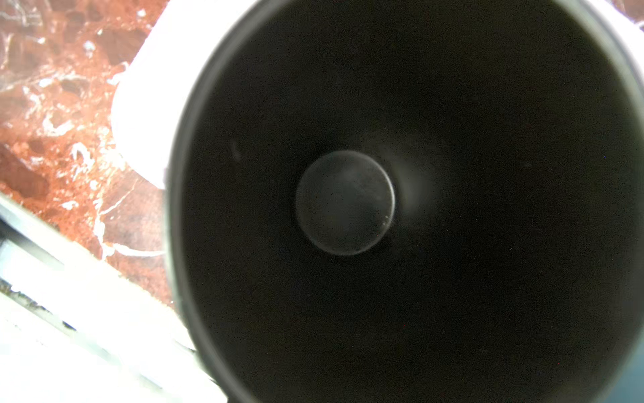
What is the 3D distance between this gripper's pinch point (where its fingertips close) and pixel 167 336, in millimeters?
111

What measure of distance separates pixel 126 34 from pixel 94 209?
10.6cm

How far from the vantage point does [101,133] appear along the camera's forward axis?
0.472 feet

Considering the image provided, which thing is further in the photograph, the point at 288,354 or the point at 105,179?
the point at 105,179

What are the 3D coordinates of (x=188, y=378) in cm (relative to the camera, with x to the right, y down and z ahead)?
(-8.1, 10.6, 14.7)

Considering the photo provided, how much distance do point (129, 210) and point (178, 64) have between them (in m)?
0.09

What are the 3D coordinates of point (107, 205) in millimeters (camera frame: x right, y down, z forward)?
(-131, 2, 145)

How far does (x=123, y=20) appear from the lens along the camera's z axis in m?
0.14

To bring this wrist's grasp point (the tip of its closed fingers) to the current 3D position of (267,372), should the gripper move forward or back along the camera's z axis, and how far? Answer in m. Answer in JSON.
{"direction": "back", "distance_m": 0.048}

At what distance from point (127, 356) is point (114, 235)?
0.07 metres

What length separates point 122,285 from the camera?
0.15 m

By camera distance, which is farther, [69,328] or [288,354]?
[69,328]

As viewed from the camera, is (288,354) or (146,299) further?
(146,299)

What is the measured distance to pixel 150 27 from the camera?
14.2 centimetres

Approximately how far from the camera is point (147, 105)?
13.8 centimetres

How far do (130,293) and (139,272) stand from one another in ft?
0.05

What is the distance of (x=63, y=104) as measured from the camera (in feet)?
0.47

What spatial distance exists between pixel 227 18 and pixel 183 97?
5.2cm

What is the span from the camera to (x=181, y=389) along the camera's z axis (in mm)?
147

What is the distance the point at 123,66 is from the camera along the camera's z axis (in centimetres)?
14.3

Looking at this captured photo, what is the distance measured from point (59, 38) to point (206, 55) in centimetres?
9.5

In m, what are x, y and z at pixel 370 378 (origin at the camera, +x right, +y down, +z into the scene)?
(0.016, 0.046, 0.063)

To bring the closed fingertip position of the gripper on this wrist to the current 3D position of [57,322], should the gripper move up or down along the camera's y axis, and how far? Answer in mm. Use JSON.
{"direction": "down", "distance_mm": 22}

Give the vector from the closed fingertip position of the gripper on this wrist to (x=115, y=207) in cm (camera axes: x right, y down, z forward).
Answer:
(-12.5, -4.8, 5.1)

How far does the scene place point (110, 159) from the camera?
14.4cm
